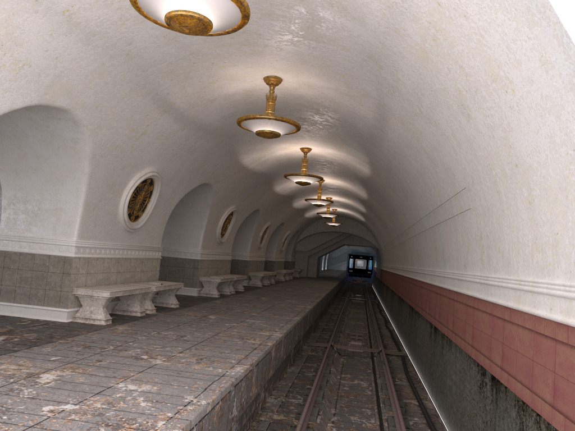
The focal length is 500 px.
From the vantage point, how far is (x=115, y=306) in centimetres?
876

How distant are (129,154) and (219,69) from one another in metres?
2.11

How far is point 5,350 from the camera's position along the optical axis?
17.4ft

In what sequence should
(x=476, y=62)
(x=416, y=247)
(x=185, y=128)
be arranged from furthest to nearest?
(x=416, y=247), (x=185, y=128), (x=476, y=62)

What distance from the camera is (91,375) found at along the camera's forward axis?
15.2 ft

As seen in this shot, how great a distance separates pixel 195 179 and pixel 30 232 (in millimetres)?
4137

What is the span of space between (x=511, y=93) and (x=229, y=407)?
144 inches

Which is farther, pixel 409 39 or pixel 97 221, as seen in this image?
pixel 97 221

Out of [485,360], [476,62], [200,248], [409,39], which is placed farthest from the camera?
[200,248]

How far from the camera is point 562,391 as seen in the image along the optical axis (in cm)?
314

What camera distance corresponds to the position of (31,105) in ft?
18.7

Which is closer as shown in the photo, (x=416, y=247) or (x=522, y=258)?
(x=522, y=258)

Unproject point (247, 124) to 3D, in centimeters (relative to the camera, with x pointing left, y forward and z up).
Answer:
(61, 762, 140)

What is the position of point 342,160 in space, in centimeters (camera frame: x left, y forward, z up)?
(-145, 1304, 145)

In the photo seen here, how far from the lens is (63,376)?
14.7 feet

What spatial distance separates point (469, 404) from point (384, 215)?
11.3 meters

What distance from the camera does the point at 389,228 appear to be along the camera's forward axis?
17.8 m

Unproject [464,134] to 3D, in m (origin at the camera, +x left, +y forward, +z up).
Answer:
(-1.76, 4.94, 0.80)

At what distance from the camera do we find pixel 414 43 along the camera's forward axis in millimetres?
4631

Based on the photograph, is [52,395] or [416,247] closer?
[52,395]

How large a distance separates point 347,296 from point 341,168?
16943 millimetres

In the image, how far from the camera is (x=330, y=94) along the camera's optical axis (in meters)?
7.94

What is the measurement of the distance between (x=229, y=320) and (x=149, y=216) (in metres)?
2.68
